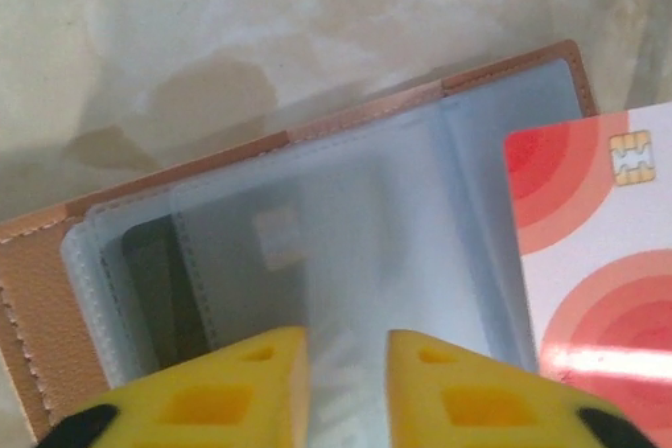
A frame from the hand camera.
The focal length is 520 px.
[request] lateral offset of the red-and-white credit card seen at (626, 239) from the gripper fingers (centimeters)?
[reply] 6.2 centimeters to the right.
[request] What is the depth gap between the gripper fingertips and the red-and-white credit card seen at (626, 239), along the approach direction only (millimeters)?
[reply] 26 millimeters along the approach axis.
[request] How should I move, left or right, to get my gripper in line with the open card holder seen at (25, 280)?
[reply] Left, that's it.
